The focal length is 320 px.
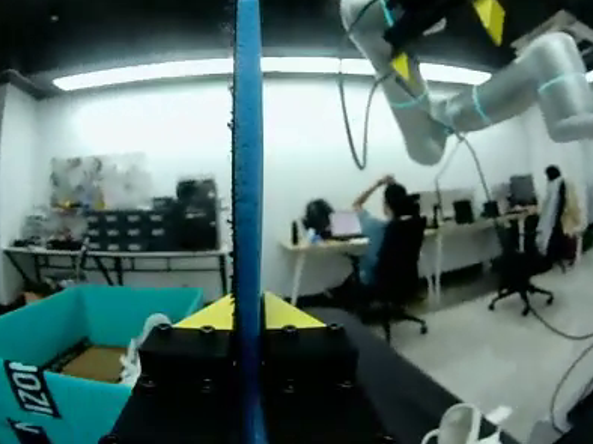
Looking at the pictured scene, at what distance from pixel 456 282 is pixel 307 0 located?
378.1 cm

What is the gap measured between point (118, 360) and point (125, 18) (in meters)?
3.418

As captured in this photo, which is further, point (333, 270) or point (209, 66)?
point (333, 270)

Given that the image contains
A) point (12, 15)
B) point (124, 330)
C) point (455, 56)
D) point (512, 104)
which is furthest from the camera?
point (455, 56)

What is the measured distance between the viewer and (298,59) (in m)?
2.792

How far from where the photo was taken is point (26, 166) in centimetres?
262.9

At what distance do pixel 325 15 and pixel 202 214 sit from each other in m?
2.349

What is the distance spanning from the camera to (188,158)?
10.068 ft

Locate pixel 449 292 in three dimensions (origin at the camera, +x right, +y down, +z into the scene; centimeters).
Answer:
(173.6, 84.1, 326.2)

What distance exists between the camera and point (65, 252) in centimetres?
241.4

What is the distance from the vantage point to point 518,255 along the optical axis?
8.007ft

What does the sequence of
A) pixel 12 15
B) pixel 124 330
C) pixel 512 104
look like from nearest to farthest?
pixel 512 104 < pixel 124 330 < pixel 12 15

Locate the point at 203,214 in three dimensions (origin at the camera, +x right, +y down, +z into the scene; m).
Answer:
(-0.808, -0.057, 2.711)

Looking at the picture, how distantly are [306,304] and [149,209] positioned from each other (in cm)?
185.9

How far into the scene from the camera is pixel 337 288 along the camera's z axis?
327.9 centimetres

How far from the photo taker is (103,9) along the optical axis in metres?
2.303

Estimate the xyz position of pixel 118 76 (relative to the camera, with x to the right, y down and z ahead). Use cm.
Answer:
(-175.4, -142.0, 254.5)

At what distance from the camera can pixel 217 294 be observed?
10.423ft

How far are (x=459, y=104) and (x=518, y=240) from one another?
3.635 metres

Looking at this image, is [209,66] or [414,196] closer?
[414,196]

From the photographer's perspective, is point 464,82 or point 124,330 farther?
point 464,82

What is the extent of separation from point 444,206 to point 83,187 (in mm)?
4110

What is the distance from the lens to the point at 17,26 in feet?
6.480
